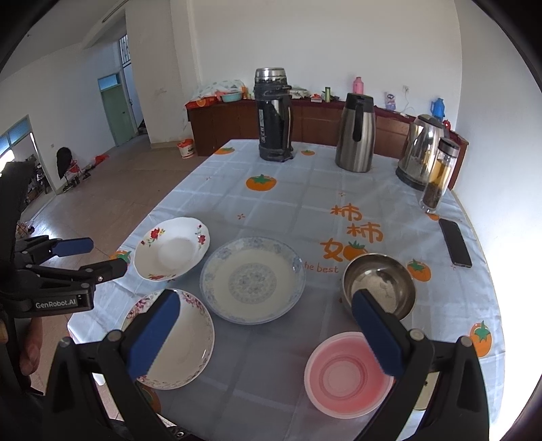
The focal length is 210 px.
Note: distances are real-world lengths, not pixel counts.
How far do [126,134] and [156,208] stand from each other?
642.9cm

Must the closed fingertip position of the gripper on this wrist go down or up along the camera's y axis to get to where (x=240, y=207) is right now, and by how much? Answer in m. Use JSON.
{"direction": "up", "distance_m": 0.100}

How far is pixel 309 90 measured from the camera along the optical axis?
2.16 m

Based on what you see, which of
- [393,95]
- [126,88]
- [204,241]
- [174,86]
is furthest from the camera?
[126,88]

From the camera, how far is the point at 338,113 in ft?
6.25

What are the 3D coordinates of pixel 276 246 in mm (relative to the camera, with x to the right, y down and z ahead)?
(22, 27, 395)

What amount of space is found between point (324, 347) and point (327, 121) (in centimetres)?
233.8

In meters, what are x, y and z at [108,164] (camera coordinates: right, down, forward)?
(-3.617, -1.563, 3.588)

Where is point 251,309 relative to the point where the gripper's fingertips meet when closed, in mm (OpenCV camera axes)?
(-24, 89, 193)

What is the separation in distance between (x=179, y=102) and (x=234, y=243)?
3.53 meters

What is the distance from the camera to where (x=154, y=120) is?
321.1 centimetres

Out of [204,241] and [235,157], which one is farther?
[235,157]

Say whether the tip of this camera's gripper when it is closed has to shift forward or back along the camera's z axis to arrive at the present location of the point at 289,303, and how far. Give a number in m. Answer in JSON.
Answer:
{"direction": "forward", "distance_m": 0.178}

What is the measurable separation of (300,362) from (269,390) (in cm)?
6.2

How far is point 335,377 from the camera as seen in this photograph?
0.23 meters

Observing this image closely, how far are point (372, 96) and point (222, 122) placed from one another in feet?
6.46

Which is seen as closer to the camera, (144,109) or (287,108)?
(287,108)

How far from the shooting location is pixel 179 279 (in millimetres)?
377

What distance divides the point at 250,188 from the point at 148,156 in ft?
12.31

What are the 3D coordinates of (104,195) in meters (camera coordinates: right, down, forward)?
(-2.506, -0.578, 2.498)

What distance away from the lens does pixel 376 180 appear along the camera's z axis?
59.2 cm

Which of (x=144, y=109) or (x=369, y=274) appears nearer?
(x=369, y=274)

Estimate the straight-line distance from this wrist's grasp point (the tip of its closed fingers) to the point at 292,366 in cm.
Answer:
20.3

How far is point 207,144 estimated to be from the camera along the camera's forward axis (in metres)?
2.77

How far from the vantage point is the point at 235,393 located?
227mm

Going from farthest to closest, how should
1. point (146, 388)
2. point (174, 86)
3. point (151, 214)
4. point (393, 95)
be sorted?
point (174, 86)
point (393, 95)
point (151, 214)
point (146, 388)

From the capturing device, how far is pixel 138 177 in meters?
2.70
